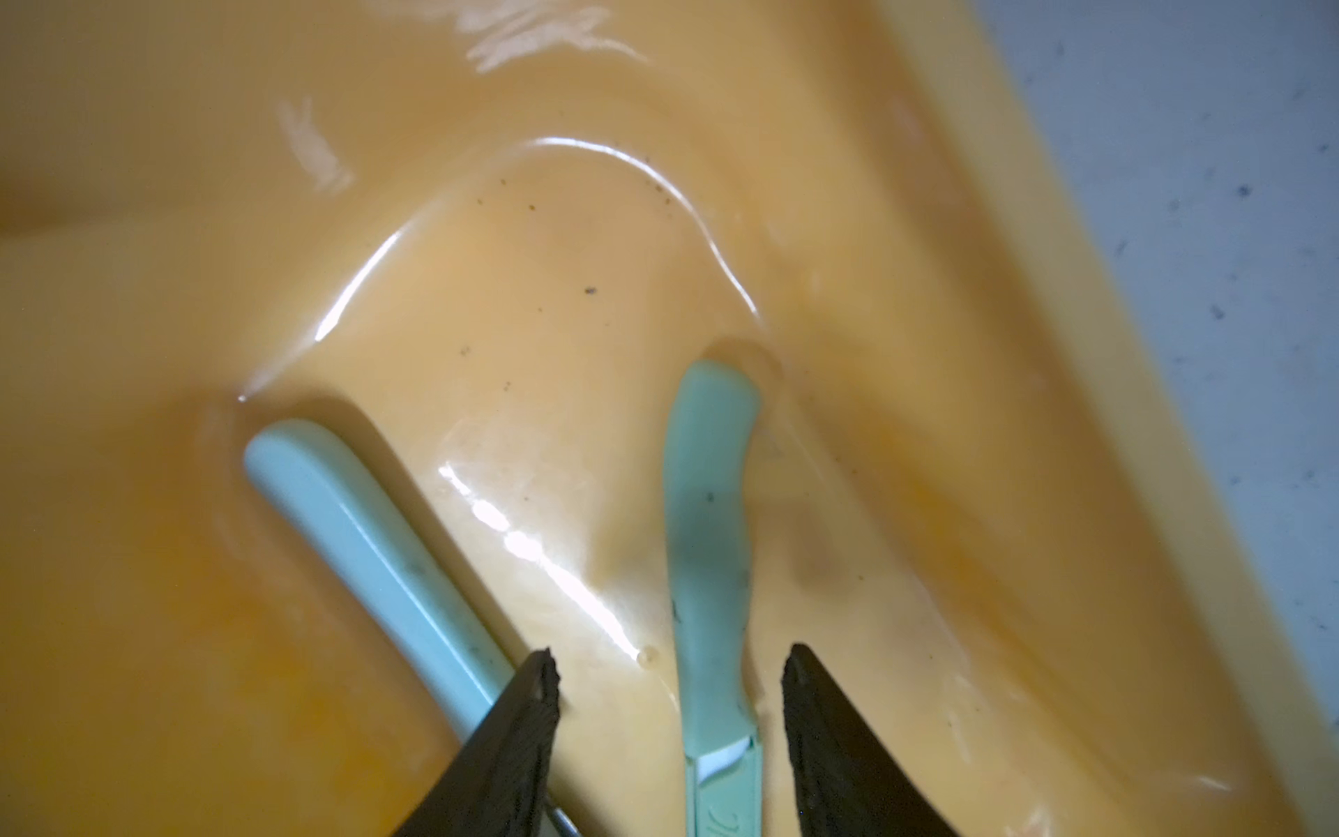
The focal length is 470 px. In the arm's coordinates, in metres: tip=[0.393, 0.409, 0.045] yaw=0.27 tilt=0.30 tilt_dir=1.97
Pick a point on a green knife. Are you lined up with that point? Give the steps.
Green knife: at (707, 521)
Spot straight below the gripper: (668, 624)
Error right in the picture ≈ 0.008 m
Error up in the picture ≈ 0.026 m
Picture right, in the arm's axes = (cos(yaw), sin(yaw)) = (cos(0.27), sin(0.27)) = (0.964, 0.267)
Picture up, in the arm's axes = (-sin(yaw), cos(yaw)) = (-0.267, 0.964)
Move = error right × picture right + error up × picture up = 0.008 × (0.964, 0.267) + 0.026 × (-0.267, 0.964) = (0.001, 0.027) m
New position = tip + move = (0.393, 0.409) + (0.001, 0.027) = (0.394, 0.436) m
Distance to move = √(0.001² + 0.027²) = 0.027 m
Lined up (within 0.02 m)? 0.027 ≥ 0.02, so no
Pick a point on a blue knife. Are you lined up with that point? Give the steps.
Blue knife: at (378, 536)
Spot straight below the gripper: (668, 624)
Error right in the picture ≈ -0.067 m
Error up in the picture ≈ 0.021 m
Picture right, in the arm's axes = (cos(yaw), sin(yaw)) = (cos(0.27), sin(0.27)) = (0.964, 0.267)
Picture up, in the arm's axes = (-sin(yaw), cos(yaw)) = (-0.267, 0.964)
Move = error right × picture right + error up × picture up = -0.067 × (0.964, 0.267) + 0.021 × (-0.267, 0.964) = (-0.070, 0.002) m
New position = tip + move = (0.393, 0.409) + (-0.070, 0.002) = (0.323, 0.411) m
Distance to move = √((-0.070)² + 0.002²) = 0.070 m
Lined up (within 0.02 m)? 0.070 ≥ 0.02, so no
